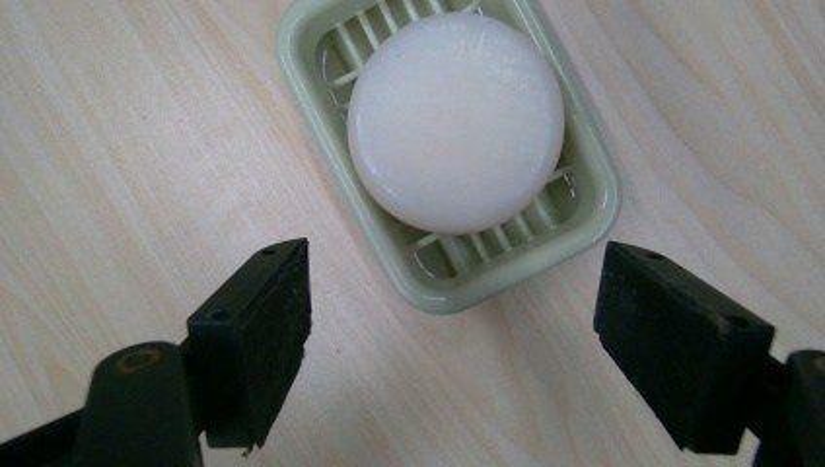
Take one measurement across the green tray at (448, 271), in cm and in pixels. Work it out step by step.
Physical span ≈ 8.7 cm
Opposite edges: (335, 177), (570, 64)
Span in pixels = √((570 - 335)² + (177 - 64)²) = 261 px
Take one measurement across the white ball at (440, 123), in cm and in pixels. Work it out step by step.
Physical span ≈ 6.3 cm
Opposite edges: (349, 123), (563, 123)
Span in pixels = 563 - 349 = 214 px
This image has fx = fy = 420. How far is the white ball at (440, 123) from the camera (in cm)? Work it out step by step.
Depth = focal length × physical span / span in pixels = 420 × 6.3 / 214 = 12.4 cm
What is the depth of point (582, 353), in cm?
17.4
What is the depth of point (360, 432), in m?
0.183
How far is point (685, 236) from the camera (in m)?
0.168
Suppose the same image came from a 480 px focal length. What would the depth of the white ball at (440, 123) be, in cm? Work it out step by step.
Depth = focal length × physical span / span in pixels = 480 × 6.3 / 214 = 14.1 cm
